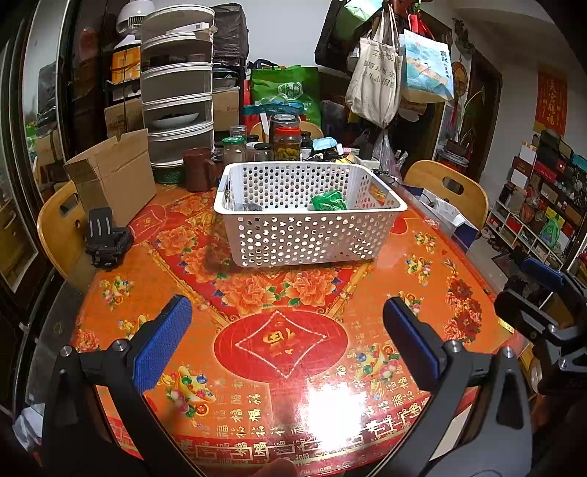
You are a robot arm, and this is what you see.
Q: Tell me how far into the scene the black clamp-like gadget at (x=106, y=238) sits, measured from the camera.
A: about 33.4 cm
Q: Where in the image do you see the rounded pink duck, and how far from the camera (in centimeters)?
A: I can't spot any rounded pink duck.
Q: Give a pixel on a brown mug, and its distance along the optical axis in centimeters.
A: (x=197, y=168), 56.8 cm
Q: At which pixel can you see a cardboard box, and how far away, in centimeters?
A: (x=113, y=176), 38.1 cm
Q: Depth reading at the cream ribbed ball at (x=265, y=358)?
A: I don't see the cream ribbed ball anywhere in the frame.
